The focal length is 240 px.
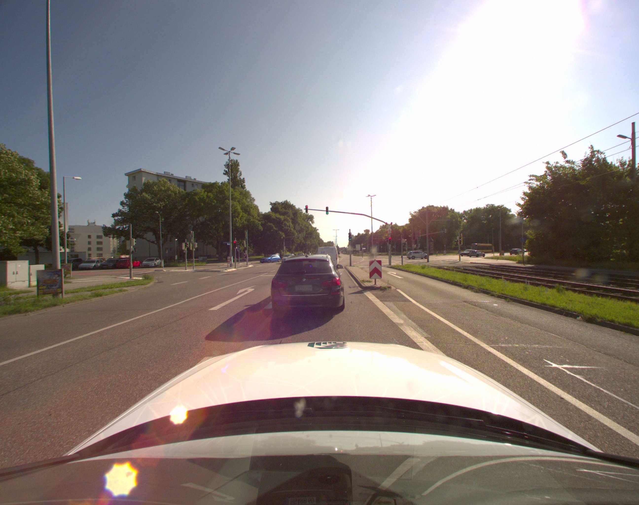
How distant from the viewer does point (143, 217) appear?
45.2 m

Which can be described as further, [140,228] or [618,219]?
[140,228]

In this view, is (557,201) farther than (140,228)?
No

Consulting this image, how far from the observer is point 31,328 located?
559 centimetres

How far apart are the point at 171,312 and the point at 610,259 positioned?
32.8 meters

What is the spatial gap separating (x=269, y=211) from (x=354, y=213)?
46183mm

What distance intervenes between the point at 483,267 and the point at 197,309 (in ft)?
82.2

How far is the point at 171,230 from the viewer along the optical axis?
48.5 meters

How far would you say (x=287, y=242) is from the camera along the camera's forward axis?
6481cm

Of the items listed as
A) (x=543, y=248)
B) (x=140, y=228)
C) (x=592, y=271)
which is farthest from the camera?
(x=140, y=228)

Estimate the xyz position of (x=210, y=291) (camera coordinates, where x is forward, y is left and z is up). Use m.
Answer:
(10.05, 4.77, -1.69)

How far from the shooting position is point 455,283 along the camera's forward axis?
11.0 meters

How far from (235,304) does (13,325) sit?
17.1 ft

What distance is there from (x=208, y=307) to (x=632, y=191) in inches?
1213

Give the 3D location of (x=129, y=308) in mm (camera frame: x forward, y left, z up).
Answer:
(7514, 6111, -1769)

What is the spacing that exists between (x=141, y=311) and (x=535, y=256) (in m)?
36.8

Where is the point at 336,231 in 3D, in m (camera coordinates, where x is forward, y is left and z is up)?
(78.24, -4.06, 6.36)

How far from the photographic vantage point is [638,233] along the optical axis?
59.4ft

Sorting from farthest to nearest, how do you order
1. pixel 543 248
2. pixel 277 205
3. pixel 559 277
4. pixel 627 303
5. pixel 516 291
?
pixel 277 205 > pixel 543 248 > pixel 559 277 > pixel 516 291 > pixel 627 303

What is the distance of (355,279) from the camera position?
41.3 ft

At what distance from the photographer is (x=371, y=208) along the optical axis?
55.0m

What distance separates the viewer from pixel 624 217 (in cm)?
2088

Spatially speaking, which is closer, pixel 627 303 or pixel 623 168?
pixel 627 303
